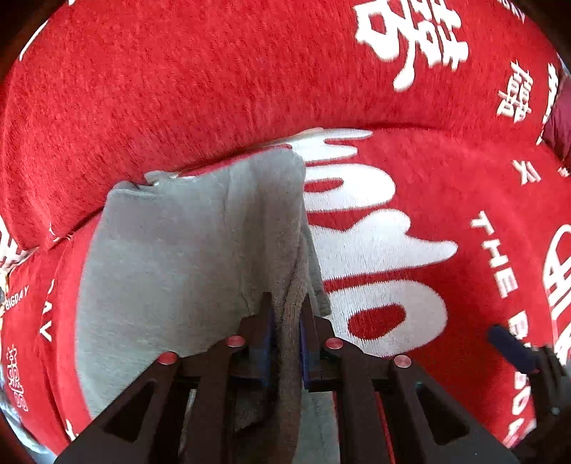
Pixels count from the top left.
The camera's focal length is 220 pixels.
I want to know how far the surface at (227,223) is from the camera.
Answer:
16.0 cm
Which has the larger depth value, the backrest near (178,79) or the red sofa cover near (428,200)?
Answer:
the red sofa cover
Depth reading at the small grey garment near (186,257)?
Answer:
15.6 cm
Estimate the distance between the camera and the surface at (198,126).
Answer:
18.3 cm
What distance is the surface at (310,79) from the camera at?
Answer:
17.0 cm
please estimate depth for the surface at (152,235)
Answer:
17.1 cm
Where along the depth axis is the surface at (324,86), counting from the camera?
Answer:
18.0 cm
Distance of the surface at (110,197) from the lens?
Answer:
19.8 cm
